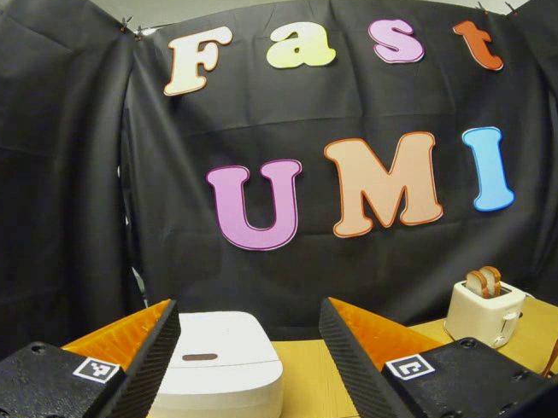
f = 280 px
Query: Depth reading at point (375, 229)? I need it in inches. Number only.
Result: 28.6
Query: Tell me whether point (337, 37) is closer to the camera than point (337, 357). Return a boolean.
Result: false
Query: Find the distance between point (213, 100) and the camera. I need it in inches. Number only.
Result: 32.2
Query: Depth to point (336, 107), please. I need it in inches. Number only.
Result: 28.7
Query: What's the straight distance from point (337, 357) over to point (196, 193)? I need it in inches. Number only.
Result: 30.7
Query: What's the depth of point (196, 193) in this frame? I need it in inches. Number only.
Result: 32.6
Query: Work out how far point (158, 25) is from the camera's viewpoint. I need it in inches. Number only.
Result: 36.0
